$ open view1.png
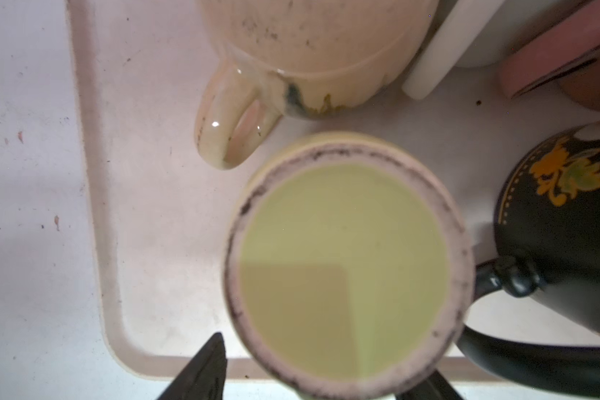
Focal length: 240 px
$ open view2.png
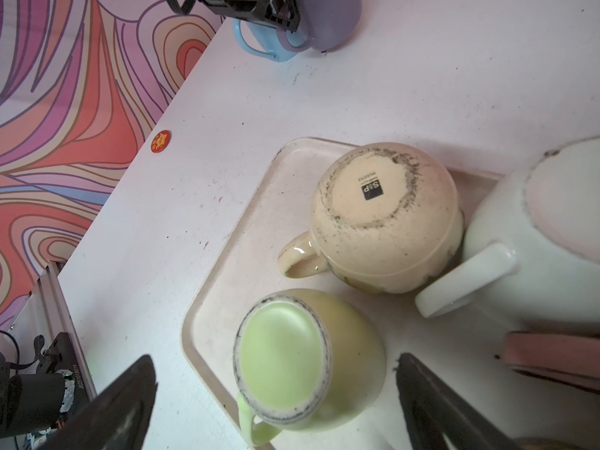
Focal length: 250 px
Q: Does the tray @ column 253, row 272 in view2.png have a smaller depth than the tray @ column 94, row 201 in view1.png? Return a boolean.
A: false
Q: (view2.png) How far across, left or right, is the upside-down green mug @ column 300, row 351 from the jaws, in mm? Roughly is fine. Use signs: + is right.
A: 16
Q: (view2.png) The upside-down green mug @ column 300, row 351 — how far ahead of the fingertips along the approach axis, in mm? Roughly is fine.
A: 24
